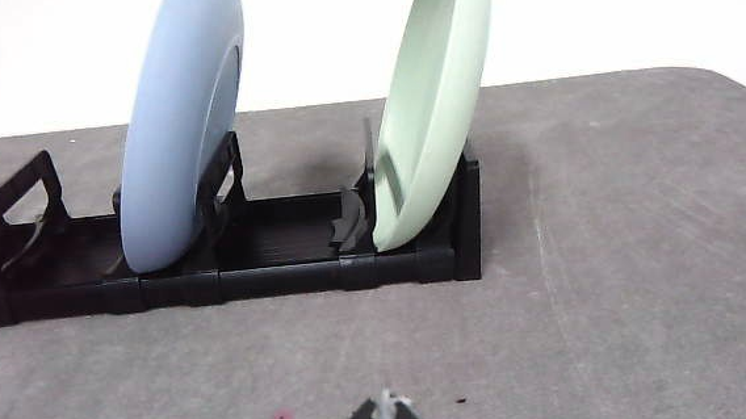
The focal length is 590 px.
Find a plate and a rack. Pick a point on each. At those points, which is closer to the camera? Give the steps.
Plate: at (185, 105), depth ≈ 30.1 cm
Rack: at (51, 267), depth ≈ 42.5 cm
Depths: 30.1 < 42.5
Answer: plate
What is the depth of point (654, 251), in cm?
38.8
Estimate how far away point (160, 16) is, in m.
0.28
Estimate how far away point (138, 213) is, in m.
0.31
